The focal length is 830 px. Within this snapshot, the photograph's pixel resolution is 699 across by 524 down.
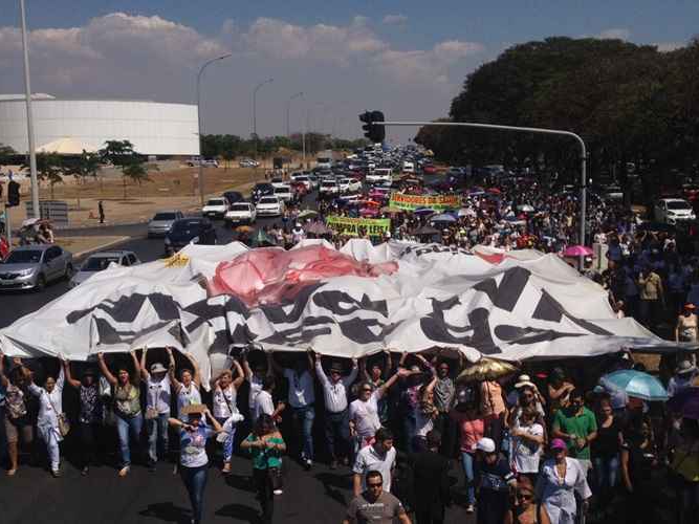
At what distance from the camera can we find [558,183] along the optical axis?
63.7m

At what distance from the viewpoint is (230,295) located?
1281 cm

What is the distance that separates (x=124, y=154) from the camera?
7742cm

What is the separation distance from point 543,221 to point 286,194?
97.5ft

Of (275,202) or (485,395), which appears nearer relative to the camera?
(485,395)

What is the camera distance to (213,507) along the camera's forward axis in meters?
9.91

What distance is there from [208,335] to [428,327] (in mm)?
3138

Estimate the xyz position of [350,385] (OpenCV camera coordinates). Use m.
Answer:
(0.01, 1.67, 11.30)

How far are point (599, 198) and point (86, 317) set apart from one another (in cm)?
3681

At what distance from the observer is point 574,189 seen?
51.2m

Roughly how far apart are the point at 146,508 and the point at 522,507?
4.83 m

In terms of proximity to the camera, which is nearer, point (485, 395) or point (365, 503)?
point (365, 503)

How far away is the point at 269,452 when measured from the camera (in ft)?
29.7

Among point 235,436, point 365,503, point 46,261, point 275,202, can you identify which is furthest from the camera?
point 275,202

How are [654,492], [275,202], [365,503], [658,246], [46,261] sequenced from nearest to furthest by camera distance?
1. [365,503]
2. [654,492]
3. [658,246]
4. [46,261]
5. [275,202]

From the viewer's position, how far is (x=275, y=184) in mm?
61610

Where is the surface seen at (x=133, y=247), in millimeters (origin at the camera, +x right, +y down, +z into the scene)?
(-10063, -659, 38896)

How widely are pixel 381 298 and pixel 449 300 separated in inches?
41.3

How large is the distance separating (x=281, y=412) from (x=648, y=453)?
4.96m

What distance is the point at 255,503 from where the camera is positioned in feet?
32.9

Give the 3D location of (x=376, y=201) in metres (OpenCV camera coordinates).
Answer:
(1.48, -3.27, 45.21)

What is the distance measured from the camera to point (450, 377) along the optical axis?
36.8ft

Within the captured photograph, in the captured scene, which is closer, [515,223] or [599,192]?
[515,223]
